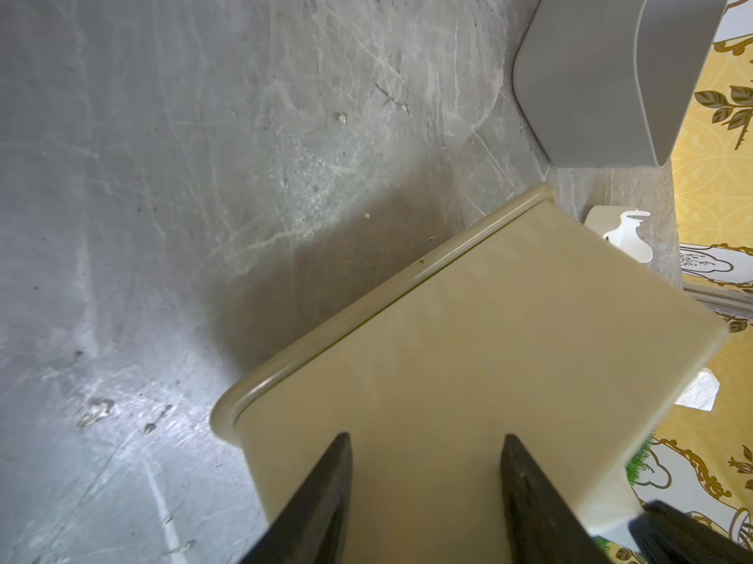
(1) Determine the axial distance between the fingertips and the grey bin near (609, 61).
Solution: 15.8 centimeters.
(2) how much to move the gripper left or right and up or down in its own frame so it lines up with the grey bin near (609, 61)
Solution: Right by 11.2 centimeters, then up by 10.9 centimeters.
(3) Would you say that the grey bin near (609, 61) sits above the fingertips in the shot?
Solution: Yes.
